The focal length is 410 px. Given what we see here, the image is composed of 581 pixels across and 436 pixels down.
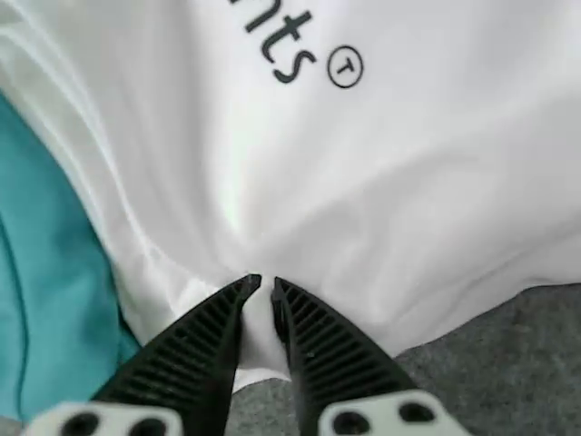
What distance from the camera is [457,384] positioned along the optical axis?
0.489 feet

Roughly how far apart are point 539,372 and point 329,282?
0.270ft

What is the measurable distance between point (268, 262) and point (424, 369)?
6.7 centimetres

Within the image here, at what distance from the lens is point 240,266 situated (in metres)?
0.15

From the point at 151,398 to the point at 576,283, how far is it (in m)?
0.14

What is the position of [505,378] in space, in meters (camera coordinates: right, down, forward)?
(0.080, 0.059, 0.148)

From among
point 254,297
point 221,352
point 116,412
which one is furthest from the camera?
point 254,297

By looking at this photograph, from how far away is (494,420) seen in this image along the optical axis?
0.15m

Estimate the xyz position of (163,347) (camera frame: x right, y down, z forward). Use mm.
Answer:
(-31, 35, 109)

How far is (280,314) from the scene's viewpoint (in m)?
0.13

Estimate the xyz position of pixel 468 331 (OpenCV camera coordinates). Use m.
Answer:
(0.066, 0.041, 0.145)

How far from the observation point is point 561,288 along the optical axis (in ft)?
0.47

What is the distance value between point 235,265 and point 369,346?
5.8 cm

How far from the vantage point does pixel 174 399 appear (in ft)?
0.31

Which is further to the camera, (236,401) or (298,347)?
(236,401)

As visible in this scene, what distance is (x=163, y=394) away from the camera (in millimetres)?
95

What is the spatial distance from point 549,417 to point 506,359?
31mm

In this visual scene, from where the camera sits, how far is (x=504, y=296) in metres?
0.14

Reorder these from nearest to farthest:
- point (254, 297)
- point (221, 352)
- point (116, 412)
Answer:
point (116, 412) → point (221, 352) → point (254, 297)

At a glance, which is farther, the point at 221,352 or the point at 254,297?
the point at 254,297

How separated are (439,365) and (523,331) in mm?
31

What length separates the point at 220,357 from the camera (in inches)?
4.26

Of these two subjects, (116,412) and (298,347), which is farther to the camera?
(298,347)
